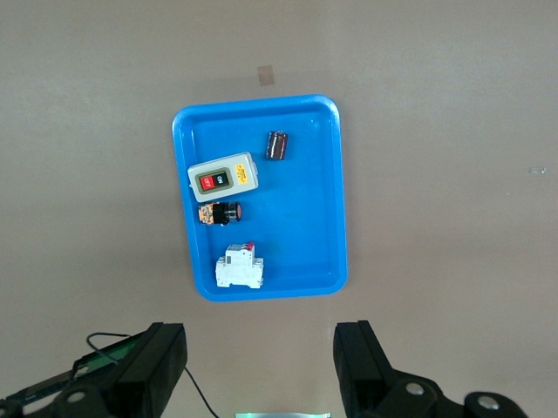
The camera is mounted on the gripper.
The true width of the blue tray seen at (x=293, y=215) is two hundred sixty-two millimetres.
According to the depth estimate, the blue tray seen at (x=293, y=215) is five hundred eighty-five millimetres from the camera.
